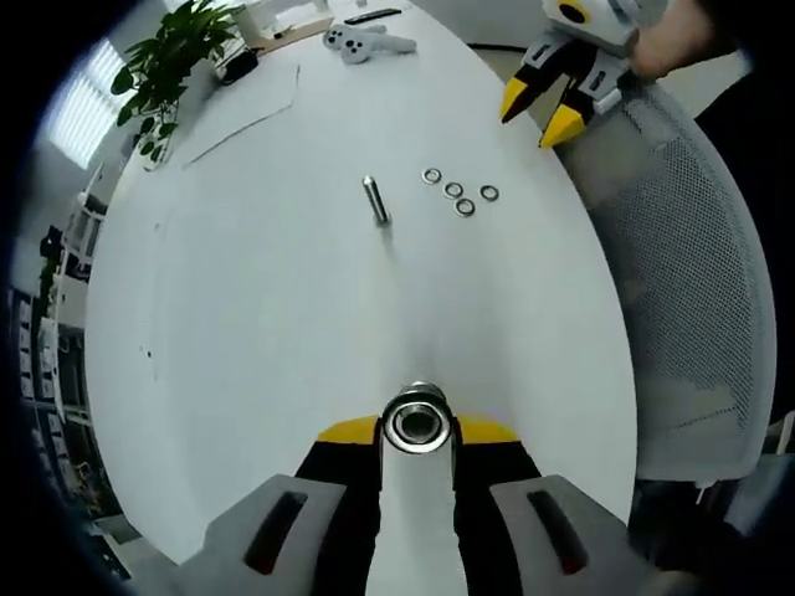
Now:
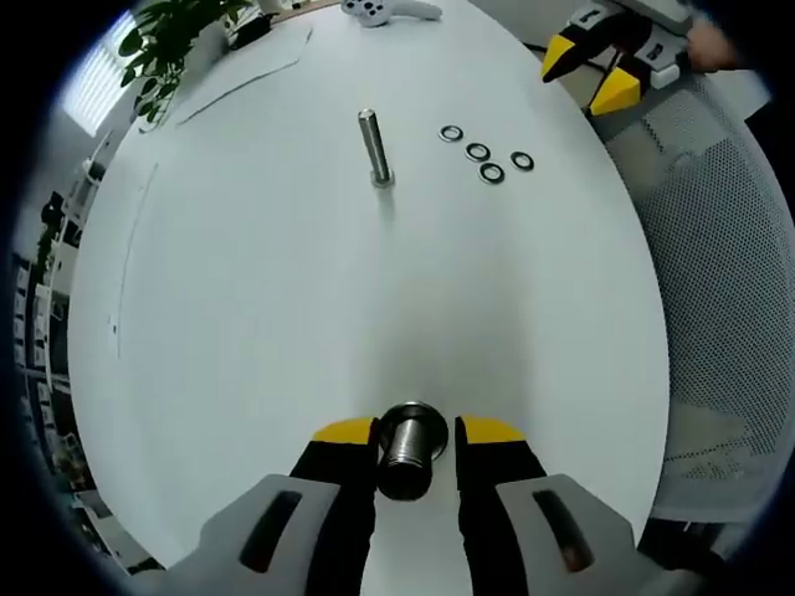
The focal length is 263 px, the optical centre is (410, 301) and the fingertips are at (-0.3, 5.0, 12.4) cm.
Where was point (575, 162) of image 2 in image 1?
[535, 187]
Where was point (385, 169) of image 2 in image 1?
[384, 214]
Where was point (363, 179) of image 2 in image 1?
[364, 220]
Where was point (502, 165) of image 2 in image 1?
[473, 199]
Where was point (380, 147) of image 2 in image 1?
[380, 201]
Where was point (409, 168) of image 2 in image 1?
[401, 209]
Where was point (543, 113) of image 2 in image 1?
[507, 145]
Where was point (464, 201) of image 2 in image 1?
[446, 234]
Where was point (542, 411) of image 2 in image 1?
[529, 407]
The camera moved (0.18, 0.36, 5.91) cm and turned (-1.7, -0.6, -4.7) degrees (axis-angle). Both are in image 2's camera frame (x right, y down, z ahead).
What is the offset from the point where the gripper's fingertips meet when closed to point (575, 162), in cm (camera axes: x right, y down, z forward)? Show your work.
Match in image 1: (535, 187)
Lens distortion: too large to triangulate
Depth ≈ 16.6 cm
Right of the camera ≈ 13.9 cm
Down from the camera ≈ -11.7 cm
Offset = (right, down, depth) − fingertips = (13.9, -11.7, 16.6) − (-0.3, 5.0, 12.4) = (14.2, -16.7, 4.2) cm
Between the fingers? no
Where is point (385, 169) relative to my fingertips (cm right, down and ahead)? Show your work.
Match in image 1: (384, 214)
Lens distortion: too large to triangulate
Depth ≈ 15.8 cm
Right of the camera ≈ -1.7 cm
Down from the camera ≈ -8.7 cm
Offset = (right, down, depth) − fingertips = (-1.7, -8.7, 15.8) − (-0.3, 5.0, 12.4) = (-1.4, -13.7, 3.4) cm
Between the fingers? no
